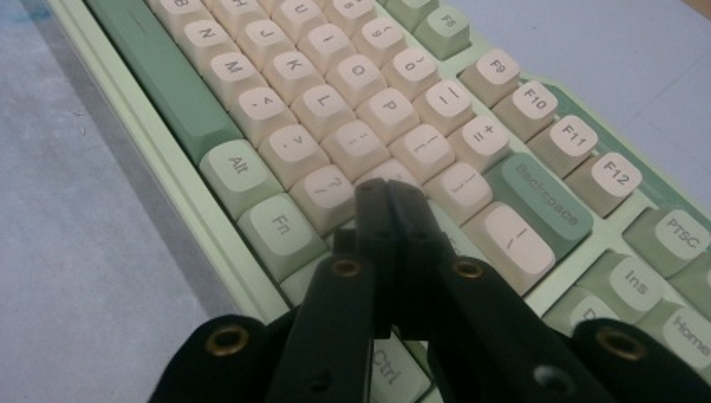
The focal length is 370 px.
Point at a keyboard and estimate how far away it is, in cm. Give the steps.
Location: (285, 99)
Edges: (126, 130), (696, 207)
Size in the image = sqrt((696 - 126)**2 + (207 - 130)**2) = 575 px
Physical size ~ 20.4 cm
Distance from the camera = focal length * physical size / size in the image = 370 * 20.4 / 575 = 13.1 cm
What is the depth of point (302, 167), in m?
0.113
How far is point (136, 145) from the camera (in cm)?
12.0
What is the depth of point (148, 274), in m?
0.118
